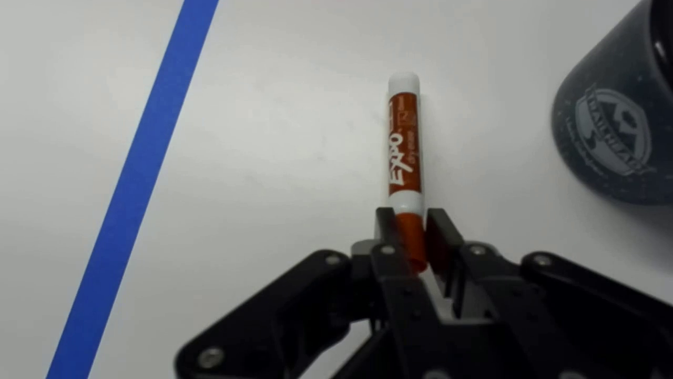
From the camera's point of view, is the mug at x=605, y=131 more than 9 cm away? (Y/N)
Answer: Y.
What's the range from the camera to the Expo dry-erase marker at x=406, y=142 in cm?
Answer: The Expo dry-erase marker at x=406, y=142 lies at roughly 19.1 cm from the camera.
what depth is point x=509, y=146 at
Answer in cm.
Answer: From the viewpoint of this photo, point x=509, y=146 is 23.0 cm away.
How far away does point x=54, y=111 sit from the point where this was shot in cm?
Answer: Point x=54, y=111 lies at roughly 25.7 cm from the camera.
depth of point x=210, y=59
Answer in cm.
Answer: In camera coordinates, point x=210, y=59 has a depth of 25.6 cm.
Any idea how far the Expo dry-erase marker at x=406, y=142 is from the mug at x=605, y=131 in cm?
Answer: The distance of the Expo dry-erase marker at x=406, y=142 from the mug at x=605, y=131 is about 9.6 cm.
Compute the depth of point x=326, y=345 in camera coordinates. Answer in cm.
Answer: Point x=326, y=345 lies at roughly 11.7 cm from the camera.
